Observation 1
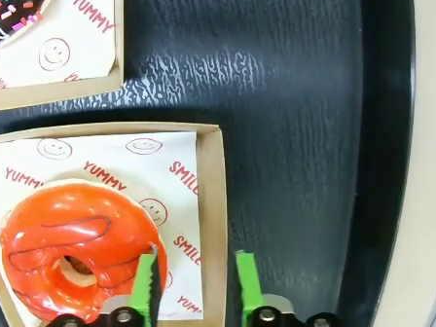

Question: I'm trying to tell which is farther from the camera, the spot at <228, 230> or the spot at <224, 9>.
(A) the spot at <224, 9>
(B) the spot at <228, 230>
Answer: (B) the spot at <228, 230>

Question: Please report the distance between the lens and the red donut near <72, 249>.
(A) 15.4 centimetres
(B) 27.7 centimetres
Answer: (A) 15.4 centimetres

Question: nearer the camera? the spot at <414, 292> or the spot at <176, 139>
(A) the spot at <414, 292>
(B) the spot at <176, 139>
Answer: (B) the spot at <176, 139>

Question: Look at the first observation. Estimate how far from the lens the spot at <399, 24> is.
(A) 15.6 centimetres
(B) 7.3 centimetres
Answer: (A) 15.6 centimetres

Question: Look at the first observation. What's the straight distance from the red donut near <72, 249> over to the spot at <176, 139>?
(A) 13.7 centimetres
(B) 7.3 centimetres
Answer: (B) 7.3 centimetres

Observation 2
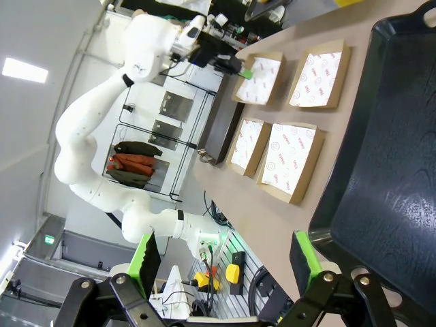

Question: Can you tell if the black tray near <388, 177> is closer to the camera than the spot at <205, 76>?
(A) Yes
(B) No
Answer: (A) Yes

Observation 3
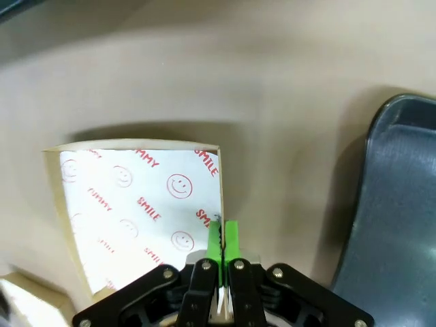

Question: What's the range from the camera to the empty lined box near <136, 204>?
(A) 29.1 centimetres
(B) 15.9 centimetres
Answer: (B) 15.9 centimetres

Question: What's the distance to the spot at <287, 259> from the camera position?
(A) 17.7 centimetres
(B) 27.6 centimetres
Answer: (A) 17.7 centimetres

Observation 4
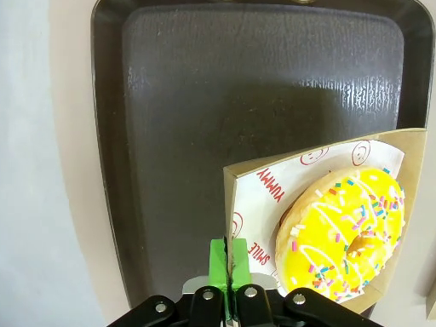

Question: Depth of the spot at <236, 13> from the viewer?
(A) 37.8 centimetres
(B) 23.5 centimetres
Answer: (B) 23.5 centimetres

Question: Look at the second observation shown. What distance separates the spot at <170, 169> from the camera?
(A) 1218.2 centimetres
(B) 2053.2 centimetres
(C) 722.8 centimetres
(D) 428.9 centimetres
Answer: (D) 428.9 centimetres

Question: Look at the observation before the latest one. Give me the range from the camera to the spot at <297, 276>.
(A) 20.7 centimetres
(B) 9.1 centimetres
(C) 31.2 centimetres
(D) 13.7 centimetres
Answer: (B) 9.1 centimetres

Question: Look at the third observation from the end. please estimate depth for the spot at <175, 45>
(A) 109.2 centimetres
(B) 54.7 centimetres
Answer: (B) 54.7 centimetres

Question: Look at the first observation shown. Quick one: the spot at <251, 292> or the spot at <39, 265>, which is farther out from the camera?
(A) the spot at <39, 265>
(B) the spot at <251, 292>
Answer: (A) the spot at <39, 265>

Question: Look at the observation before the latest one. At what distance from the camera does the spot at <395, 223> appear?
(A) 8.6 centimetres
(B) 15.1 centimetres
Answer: (B) 15.1 centimetres

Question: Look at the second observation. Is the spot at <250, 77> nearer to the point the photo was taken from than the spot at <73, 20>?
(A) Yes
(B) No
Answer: (A) Yes

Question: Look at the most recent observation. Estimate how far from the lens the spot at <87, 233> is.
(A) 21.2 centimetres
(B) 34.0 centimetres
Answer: (B) 34.0 centimetres

